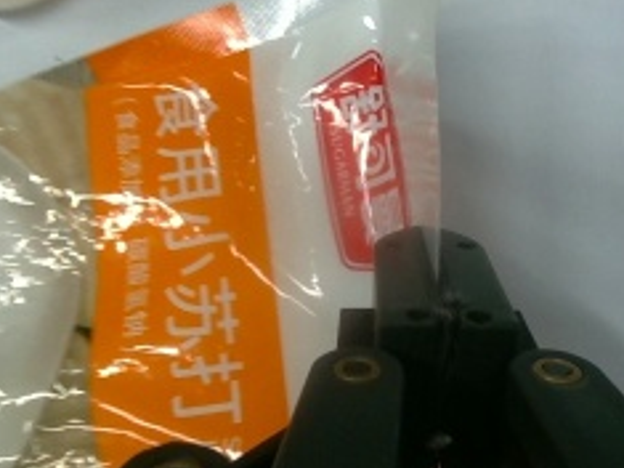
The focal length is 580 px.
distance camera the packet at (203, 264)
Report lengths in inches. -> Approx. 4.6 inches.
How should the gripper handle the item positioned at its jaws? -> Gently, to avoid tearing it
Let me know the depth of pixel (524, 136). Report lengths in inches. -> Approx. 5.4 inches.
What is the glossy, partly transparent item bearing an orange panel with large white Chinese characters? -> It is a plastic packet labelled as edible baking soda.
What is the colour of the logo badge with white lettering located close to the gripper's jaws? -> Red
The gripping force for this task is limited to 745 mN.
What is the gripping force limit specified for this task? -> The gripping force limit is 745 mN.
